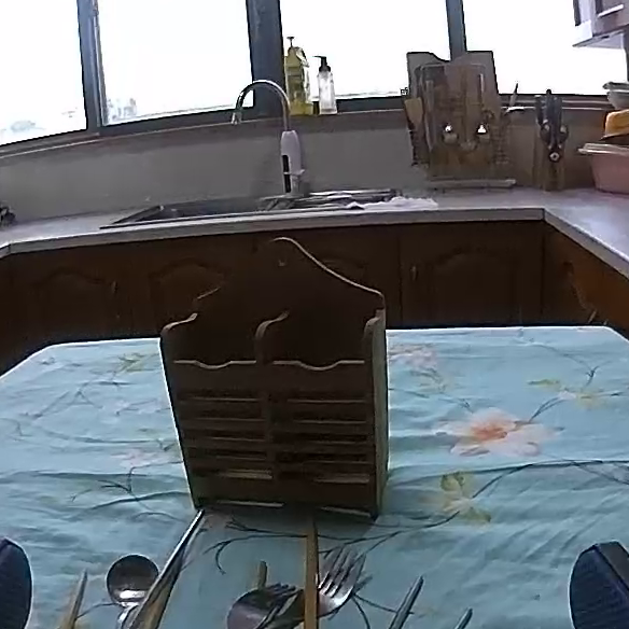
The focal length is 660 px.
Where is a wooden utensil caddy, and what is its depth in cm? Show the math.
Position in the image: (279, 389)
Edges: (274, 240), (274, 503)
Size in the image = 503 - 240 = 263 px
Physical size ≈ 17.8 cm
Distance from the camera = focal length * physical size / size in the image = 660 * 17.8 / 263 = 44.7 cm
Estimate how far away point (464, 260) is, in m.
1.453
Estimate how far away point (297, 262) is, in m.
0.445
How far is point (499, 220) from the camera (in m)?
1.411
